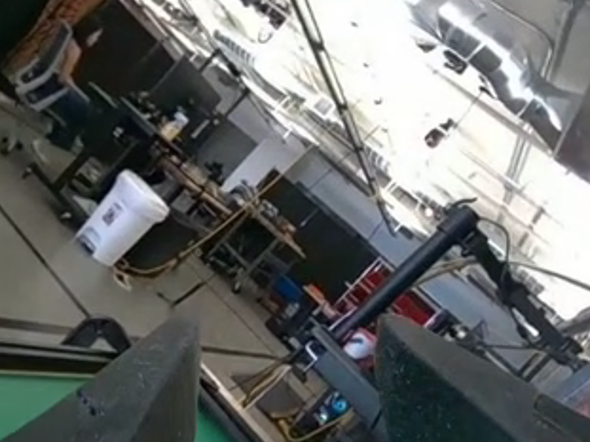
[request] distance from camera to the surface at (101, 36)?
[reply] About 484.3 centimetres
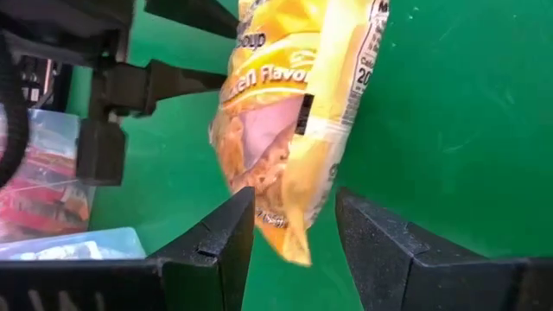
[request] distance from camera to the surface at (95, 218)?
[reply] About 46.4 centimetres
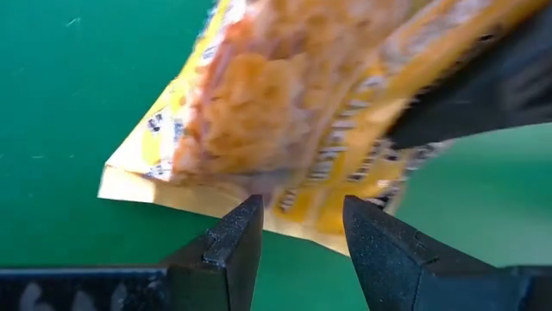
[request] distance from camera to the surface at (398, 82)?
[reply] About 8.6 centimetres
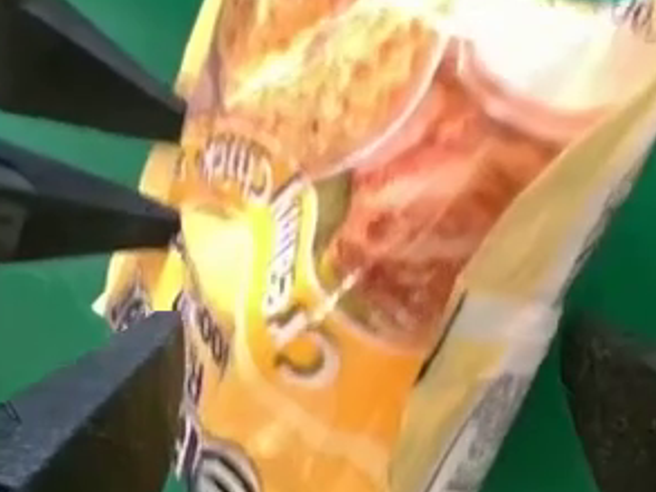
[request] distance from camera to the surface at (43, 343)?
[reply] About 29.9 centimetres
